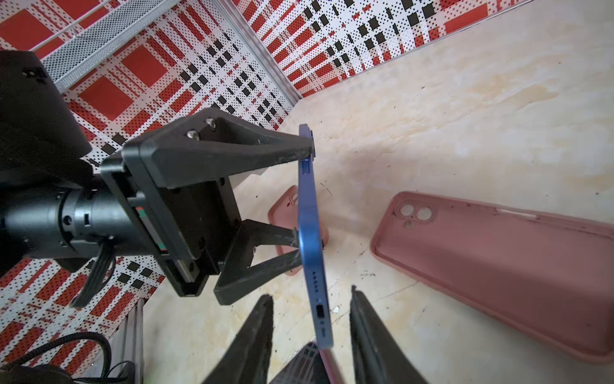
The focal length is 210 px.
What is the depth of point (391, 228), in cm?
22.2
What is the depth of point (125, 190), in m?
0.106
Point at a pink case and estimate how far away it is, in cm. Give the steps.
Location: (525, 266)
Edges: (486, 313), (535, 211)
Size in pixels = √((535 - 486)² + (313 - 211)²) = 113 px
Physical size ≈ 7.9 cm
Depth = focal length × physical size / size in pixels = 210 × 7.9 / 113 = 14.7 cm
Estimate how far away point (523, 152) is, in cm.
18.7
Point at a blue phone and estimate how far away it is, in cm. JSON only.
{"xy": [316, 301], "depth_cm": 8.1}
